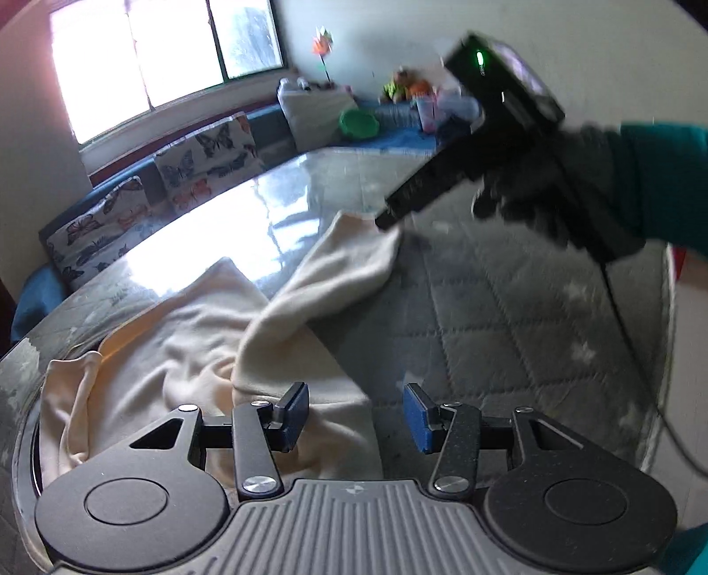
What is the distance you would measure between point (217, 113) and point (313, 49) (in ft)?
3.058

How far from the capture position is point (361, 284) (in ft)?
0.852

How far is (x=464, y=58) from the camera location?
0.492ft

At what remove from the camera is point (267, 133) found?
1.844 meters

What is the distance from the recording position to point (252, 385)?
18.0cm

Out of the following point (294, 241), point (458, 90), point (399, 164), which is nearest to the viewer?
point (294, 241)

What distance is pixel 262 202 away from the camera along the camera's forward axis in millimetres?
504

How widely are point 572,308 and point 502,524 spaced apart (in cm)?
23.4

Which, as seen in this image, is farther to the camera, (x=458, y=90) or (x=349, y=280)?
(x=458, y=90)

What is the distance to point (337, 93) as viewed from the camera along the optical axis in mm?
1991

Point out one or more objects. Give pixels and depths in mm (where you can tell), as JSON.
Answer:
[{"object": "cream garment", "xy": [186, 349], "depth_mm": 262}, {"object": "teal sleeve", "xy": [664, 186]}, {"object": "counter", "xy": [508, 309], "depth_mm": 237}]

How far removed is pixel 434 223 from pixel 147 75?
2799 mm

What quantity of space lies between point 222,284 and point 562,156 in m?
0.317

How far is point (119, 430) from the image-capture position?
0.674 feet

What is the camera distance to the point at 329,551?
0.048 m

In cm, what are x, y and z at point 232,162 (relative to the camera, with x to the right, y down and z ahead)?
(-70.9, -85.6, 165.4)

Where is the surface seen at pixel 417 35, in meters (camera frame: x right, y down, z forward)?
(0.423, -1.875, 1.606)

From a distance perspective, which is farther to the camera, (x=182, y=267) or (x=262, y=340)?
(x=182, y=267)
